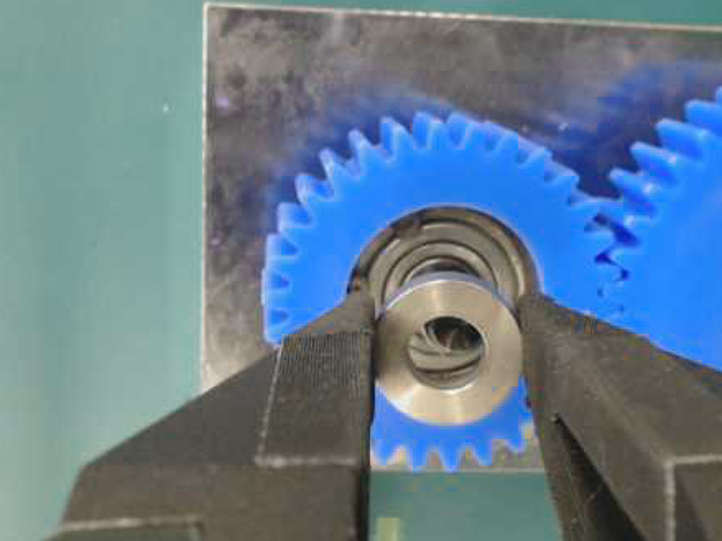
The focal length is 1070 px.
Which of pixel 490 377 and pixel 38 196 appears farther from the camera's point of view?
pixel 38 196

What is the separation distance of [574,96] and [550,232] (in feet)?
0.158

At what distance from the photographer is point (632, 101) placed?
228 mm

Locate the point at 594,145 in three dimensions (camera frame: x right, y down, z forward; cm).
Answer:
(5.0, -2.7, 22.9)

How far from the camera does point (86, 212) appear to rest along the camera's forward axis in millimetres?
249

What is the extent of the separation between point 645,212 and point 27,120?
0.138m

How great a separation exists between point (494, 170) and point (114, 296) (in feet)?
0.356

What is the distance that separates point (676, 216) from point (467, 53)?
0.190ft

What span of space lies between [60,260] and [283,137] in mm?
66

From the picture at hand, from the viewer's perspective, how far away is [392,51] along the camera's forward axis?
0.724 ft

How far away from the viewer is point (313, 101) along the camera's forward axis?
222 millimetres

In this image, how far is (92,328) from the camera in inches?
10.05

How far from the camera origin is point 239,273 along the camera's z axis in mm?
229

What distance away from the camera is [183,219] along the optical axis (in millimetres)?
251

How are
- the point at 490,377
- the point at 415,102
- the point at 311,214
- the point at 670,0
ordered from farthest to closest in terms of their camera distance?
the point at 670,0, the point at 415,102, the point at 311,214, the point at 490,377

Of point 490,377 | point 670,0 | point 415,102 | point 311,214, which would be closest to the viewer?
point 490,377

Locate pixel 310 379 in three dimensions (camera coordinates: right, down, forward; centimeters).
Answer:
(-0.6, 1.2, 12.0)

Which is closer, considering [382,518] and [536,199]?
[536,199]

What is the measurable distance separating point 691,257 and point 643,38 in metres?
0.055

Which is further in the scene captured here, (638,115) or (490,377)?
(638,115)

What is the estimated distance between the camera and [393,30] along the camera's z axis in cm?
22.0

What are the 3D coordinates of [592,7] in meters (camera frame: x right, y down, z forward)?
(0.053, -0.060, 0.248)

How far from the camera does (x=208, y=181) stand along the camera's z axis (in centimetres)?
22.3
